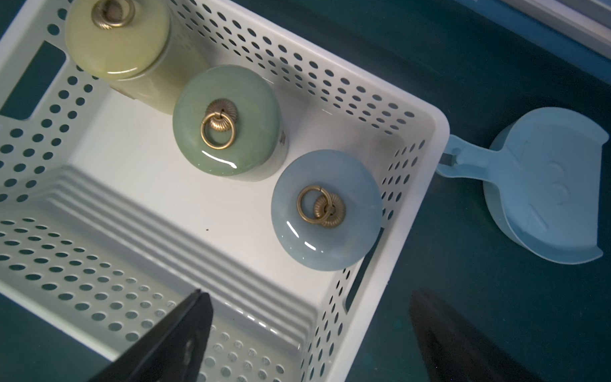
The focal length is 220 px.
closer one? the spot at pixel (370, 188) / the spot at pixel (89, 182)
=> The spot at pixel (370, 188).
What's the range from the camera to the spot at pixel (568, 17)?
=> 216 millimeters.
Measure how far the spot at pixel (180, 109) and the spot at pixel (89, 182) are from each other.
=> 173 millimeters.
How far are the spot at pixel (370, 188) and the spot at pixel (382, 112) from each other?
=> 80 millimeters.
